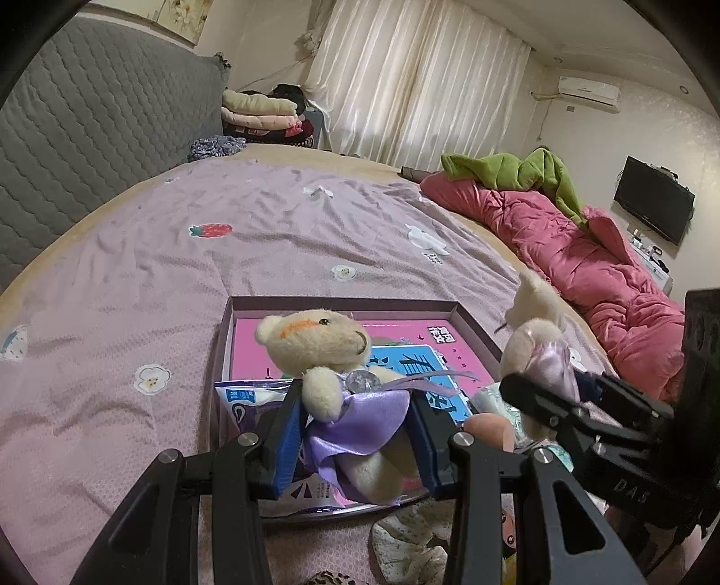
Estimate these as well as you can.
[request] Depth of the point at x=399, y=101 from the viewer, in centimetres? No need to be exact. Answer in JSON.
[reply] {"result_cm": 201}
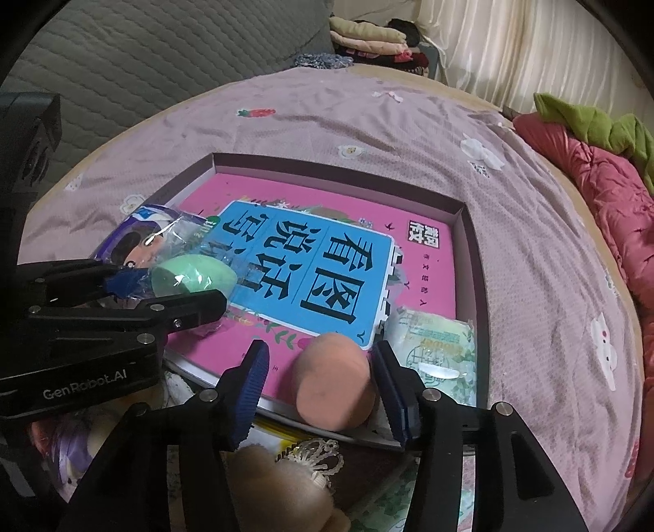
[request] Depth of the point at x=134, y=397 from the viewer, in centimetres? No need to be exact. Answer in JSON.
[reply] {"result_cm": 10}
